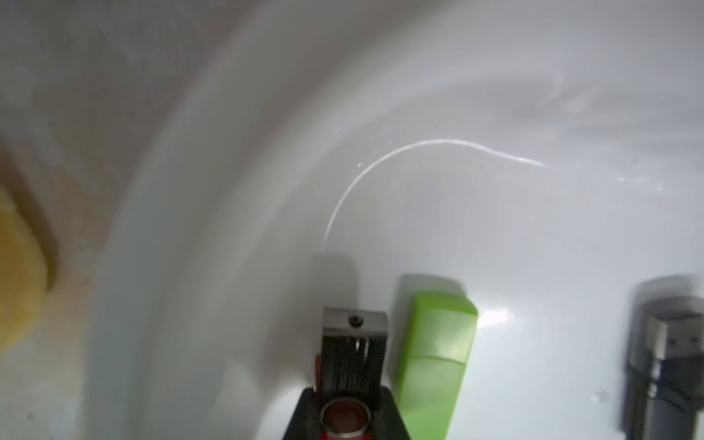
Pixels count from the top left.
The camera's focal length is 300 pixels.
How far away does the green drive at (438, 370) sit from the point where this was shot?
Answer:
87 mm.
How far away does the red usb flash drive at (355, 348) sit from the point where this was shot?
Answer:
76 mm.
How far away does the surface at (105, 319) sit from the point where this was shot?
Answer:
101 mm.
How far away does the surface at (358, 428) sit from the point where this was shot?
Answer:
77 mm.
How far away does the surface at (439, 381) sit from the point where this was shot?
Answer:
88 mm.
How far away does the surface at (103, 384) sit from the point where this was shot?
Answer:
108 mm.
